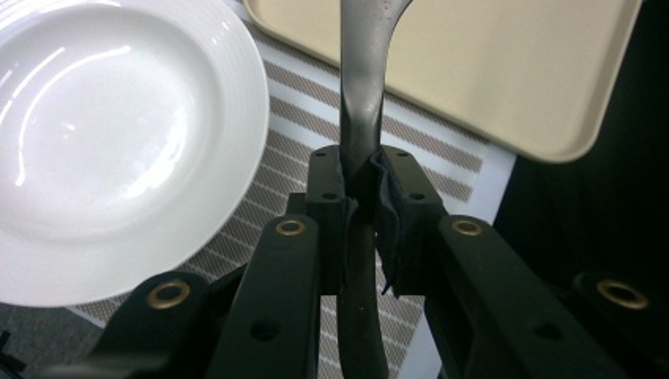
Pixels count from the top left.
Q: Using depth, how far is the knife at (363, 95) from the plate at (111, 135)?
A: 19.9 cm
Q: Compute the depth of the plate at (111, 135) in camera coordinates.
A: 22.5 cm
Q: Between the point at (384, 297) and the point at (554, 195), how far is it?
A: 13.8 cm
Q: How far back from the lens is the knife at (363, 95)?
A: 10.1 cm
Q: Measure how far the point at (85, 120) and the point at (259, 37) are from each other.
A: 13.2 cm
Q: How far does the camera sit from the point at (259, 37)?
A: 25.3 cm
